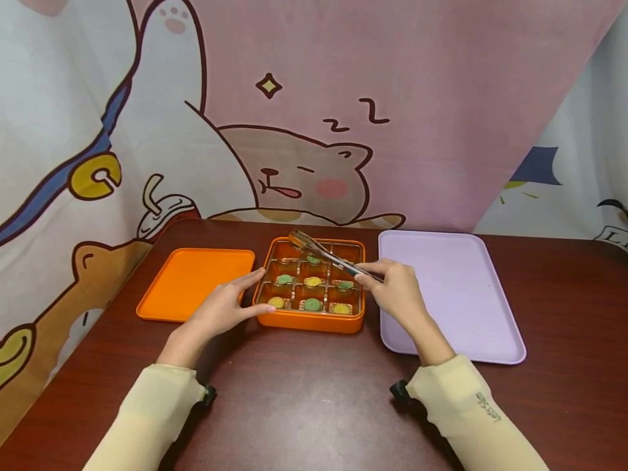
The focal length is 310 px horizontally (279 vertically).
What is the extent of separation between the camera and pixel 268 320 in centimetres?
52.5

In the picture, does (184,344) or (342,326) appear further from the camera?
(342,326)

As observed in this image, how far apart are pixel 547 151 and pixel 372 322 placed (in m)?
0.418

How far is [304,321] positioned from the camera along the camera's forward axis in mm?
495

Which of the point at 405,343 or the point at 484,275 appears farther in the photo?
the point at 484,275

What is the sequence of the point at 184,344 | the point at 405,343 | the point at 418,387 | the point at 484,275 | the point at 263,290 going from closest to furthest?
1. the point at 418,387
2. the point at 184,344
3. the point at 405,343
4. the point at 263,290
5. the point at 484,275

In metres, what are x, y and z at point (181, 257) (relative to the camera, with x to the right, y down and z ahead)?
(-0.277, 0.050, 0.639)

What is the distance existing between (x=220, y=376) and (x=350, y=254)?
0.321 metres

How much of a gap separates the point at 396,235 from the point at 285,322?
32.0 cm

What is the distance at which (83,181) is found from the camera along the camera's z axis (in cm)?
48.7

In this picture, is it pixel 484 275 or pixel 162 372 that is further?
pixel 484 275

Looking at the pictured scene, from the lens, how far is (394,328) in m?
0.488

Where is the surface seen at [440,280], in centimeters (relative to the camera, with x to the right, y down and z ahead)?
(24.5, 9.7, 59.7)

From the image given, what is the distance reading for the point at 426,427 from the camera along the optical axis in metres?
0.411

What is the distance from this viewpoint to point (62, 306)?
19.29 inches

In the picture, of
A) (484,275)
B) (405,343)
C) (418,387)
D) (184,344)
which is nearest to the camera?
(418,387)

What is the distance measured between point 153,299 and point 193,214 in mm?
275

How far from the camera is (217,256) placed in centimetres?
64.2

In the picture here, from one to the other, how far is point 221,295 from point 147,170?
36.9cm

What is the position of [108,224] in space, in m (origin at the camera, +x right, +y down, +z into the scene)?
(-0.367, -0.021, 0.546)

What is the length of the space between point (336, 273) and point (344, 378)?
21.3 cm

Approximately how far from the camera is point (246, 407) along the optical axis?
43.1cm

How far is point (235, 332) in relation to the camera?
523 mm
